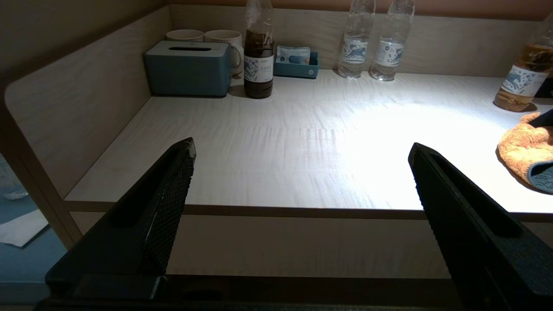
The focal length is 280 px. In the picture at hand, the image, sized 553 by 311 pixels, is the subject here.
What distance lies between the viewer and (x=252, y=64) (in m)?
0.582

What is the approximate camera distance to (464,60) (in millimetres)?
787

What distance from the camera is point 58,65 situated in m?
0.355

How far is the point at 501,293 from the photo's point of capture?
0.234 ft

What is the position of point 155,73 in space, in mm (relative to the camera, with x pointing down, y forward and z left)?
(-181, 590, 255)

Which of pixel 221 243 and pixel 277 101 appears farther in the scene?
pixel 277 101

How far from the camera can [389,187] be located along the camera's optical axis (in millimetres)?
412

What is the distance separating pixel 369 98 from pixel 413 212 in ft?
1.164

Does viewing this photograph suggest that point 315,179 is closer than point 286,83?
Yes

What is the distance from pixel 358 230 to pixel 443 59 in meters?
0.650

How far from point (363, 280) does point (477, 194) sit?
44.4 cm

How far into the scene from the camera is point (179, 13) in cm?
71.3

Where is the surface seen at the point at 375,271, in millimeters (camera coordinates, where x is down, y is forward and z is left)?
(187, 464, -165)

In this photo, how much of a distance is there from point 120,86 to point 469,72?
90.5 cm

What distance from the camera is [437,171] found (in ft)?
0.336

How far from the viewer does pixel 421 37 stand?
29.49 inches

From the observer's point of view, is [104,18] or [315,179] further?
[104,18]

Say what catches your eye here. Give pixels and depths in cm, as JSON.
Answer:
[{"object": "cloth", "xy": [525, 147], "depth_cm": 46.1}]
